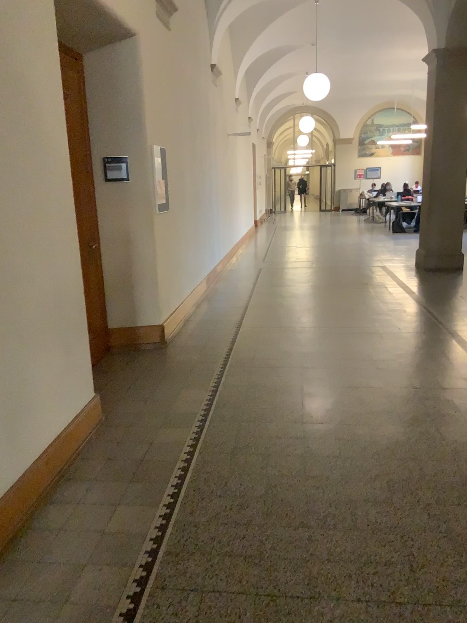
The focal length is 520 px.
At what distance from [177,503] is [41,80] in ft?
7.10

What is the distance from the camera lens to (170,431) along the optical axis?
10.5ft

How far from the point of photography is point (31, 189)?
96.5 inches

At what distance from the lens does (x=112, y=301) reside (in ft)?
15.4

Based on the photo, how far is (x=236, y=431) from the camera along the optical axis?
316cm

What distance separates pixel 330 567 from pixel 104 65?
401 centimetres

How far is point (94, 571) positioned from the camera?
2.04 m

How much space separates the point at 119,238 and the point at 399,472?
3.07 m

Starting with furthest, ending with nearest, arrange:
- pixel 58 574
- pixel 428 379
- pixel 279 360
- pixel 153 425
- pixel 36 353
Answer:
pixel 279 360 > pixel 428 379 > pixel 153 425 > pixel 36 353 > pixel 58 574

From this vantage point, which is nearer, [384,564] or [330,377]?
[384,564]

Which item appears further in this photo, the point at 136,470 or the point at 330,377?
the point at 330,377

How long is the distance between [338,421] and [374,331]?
1.94 metres

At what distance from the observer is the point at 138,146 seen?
4.48 m

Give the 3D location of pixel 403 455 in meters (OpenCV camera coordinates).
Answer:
(0.93, 0.82, 2.82)

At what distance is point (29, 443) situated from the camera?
241 centimetres

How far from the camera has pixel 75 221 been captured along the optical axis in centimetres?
433

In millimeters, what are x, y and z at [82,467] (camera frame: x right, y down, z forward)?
(-808, 877, 2793)

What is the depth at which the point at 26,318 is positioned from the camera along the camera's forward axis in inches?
94.2

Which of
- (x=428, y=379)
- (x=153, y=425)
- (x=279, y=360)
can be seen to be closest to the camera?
(x=153, y=425)

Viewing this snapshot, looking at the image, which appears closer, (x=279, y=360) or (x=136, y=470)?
(x=136, y=470)

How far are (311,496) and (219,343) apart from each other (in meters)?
2.53

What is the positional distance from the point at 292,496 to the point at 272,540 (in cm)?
33

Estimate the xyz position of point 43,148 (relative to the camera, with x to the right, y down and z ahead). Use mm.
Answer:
(-941, -778, 2580)
